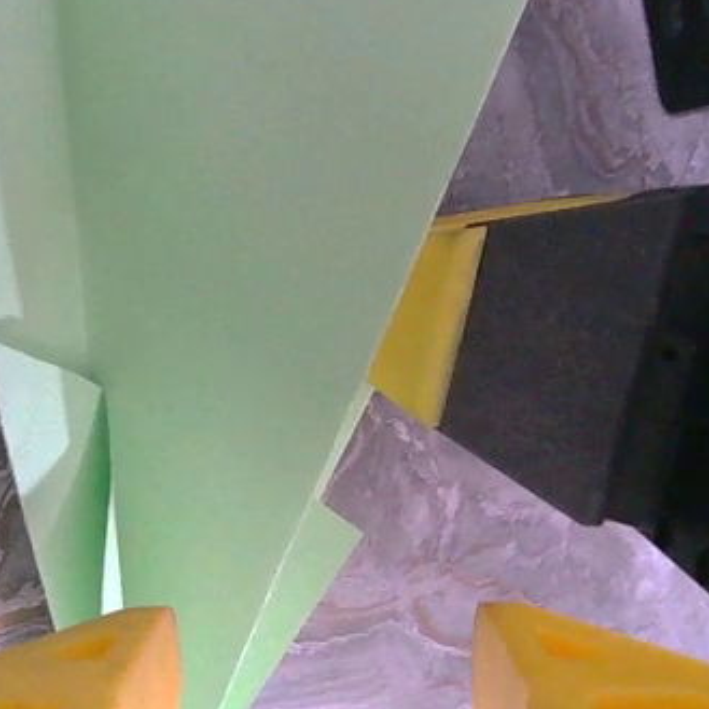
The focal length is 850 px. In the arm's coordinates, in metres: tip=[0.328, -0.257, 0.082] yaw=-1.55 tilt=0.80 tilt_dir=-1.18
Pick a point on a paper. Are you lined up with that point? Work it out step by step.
Paper: pixel (235, 138)
Where the gripper would land, going straight down: (68, 506)
Error right in the picture ≈ 0.011 m
Error up in the picture ≈ 0.057 m
Picture right, in the arm's axes = (cos(yaw), sin(yaw)) = (cos(-1.55), sin(-1.55)) = (0.021, -1.000)
Picture up, in the arm's axes = (-sin(yaw), cos(yaw)) = (1.000, 0.021)
Move = error right × picture right + error up × picture up = 0.011 × (0.021, -1.000) + 0.057 × (1.000, 0.021) = (0.057, -0.010) m
New position = tip + move = (0.328, -0.257) + (0.057, -0.010) = (0.385, -0.267) m
Distance to move = √(0.057² + (-0.010)²) = 0.058 m
Lined up (within 0.02 m)? 0.058 ≥ 0.02, so no
